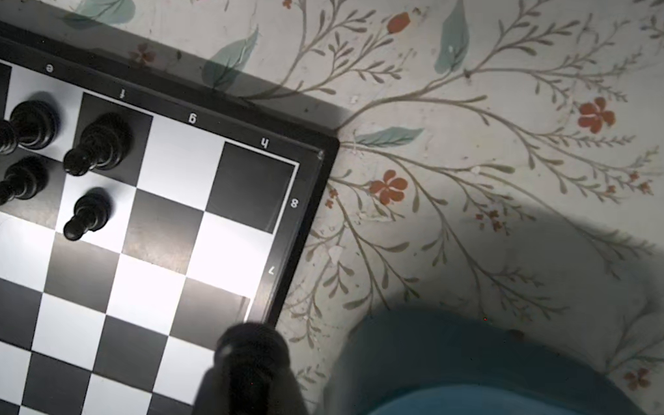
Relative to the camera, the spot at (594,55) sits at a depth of 19.8 centimetres.
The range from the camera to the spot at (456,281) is 23.0 centimetres.
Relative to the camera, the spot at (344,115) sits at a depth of 19.6 centimetres.
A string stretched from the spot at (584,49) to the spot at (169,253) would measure 19.5 centimetres.
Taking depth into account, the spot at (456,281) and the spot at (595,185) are 7.2 centimetres apart.
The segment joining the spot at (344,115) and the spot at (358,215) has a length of 4.5 centimetres.
